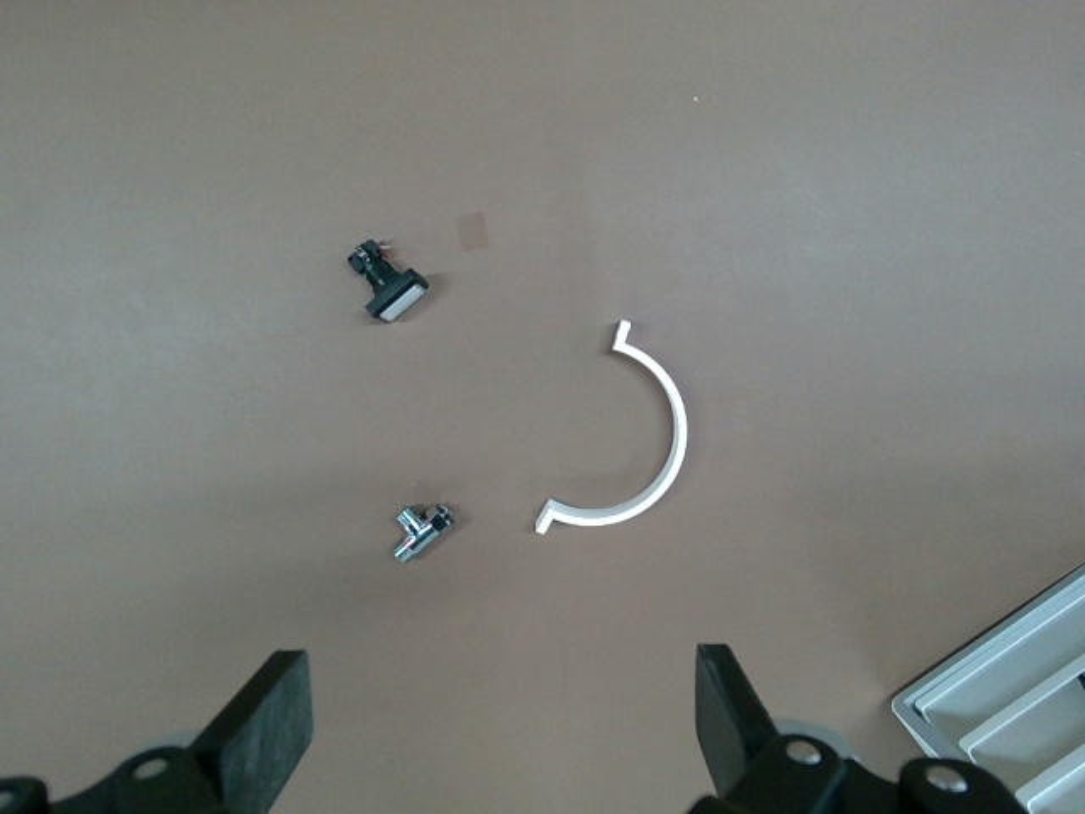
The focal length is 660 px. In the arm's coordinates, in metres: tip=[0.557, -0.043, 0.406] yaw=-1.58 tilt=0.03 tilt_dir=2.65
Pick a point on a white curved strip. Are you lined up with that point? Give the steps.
White curved strip: pixel (555, 509)
Spot straight below the gripper: (543, 431)
Error right in the picture: about 0.010 m
Error up in the picture: about -0.067 m
Picture right, in the arm's axes = (cos(yaw), sin(yaw)) = (cos(-1.58), sin(-1.58)) = (-0.009, -1.000)
Picture up, in the arm's axes = (-sin(yaw), cos(yaw)) = (1.000, -0.009)
Move = error right * picture right + error up * picture up = 0.010 * (-0.009, -1.000) + (-0.067) * (1.000, -0.009) = (-0.067, -0.009) m
Target = tip + move = (0.557, -0.043) + (-0.067, -0.009) = (0.490, -0.052) m
Length of the move = sqrt((-0.067)^2 + (-0.009)^2) = 0.068 m
Lined up (within 0.02 m)? 0.068 >= 0.02, so no
